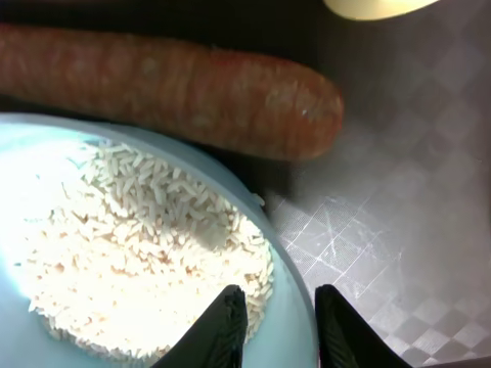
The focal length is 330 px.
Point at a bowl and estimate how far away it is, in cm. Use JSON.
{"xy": [2, 144], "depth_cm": 9.8}
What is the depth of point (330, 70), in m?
0.104
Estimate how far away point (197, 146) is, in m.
0.104
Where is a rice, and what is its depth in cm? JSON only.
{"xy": [141, 243], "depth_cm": 11.5}
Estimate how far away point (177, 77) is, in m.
0.083
